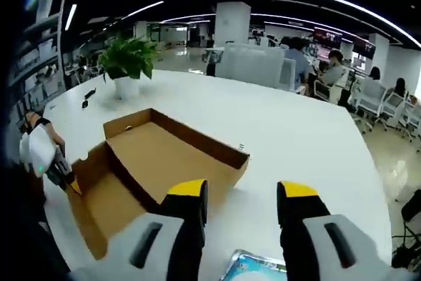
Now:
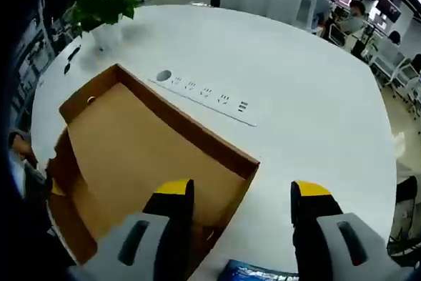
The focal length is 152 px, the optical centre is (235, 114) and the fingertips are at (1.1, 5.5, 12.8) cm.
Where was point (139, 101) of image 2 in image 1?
[170, 134]
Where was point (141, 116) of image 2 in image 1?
[174, 143]
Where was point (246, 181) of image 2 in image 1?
[238, 171]
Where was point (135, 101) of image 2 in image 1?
[166, 134]
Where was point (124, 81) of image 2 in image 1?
[156, 121]
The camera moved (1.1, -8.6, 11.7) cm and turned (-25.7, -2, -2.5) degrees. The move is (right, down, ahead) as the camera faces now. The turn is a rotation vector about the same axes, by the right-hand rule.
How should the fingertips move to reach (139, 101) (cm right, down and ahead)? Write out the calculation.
In image 1: (170, 134)
Lens distortion: too large to triangulate
Depth ≈ 20.0 cm
Right of the camera ≈ -14.9 cm
Down from the camera ≈ -2.1 cm
Offset = (right, down, depth) - fingertips = (-14.9, -2.1, 20.0) - (1.1, 5.5, 12.8) = (-16.0, -7.6, 7.2) cm
Between the fingers? no
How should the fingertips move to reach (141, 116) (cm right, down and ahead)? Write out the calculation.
In image 1: (174, 143)
Lens distortion: large, but it has little effect on this depth
Corrected for the turn = (174, 143) rotated by (25.7, 2, 2.5) degrees = (179, 71)
Disparity in y = 71 - 116 = -45 px
Pixels from centre = 71 - 114 = -43 px
Depth = (focal length · move down - pixels from centre · move ahead) / disparity = (152 · (-8.6) - (-43) · 11.7) / (-45) = (-1307.2 - (-503.1)) / (-45) = -804.1 / (-45) = 17.9 cm
Right of the camera ≈ -13.0 cm
Down from the camera ≈ 0.3 cm
Offset = (right, down, depth) - fingertips = (-13.0, 0.3, 17.9) - (1.1, 5.5, 12.8) = (-14.1, -5.2, 5.1) cm
Between the fingers? no
